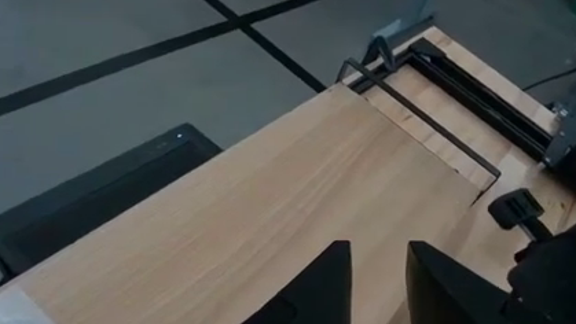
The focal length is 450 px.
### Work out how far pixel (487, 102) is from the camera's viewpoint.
Approximately 80.7 cm.

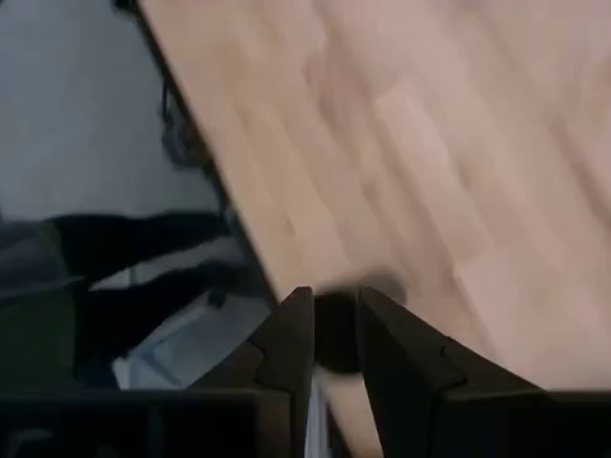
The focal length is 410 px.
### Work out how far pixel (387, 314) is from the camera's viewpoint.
Approximately 8.9 cm.

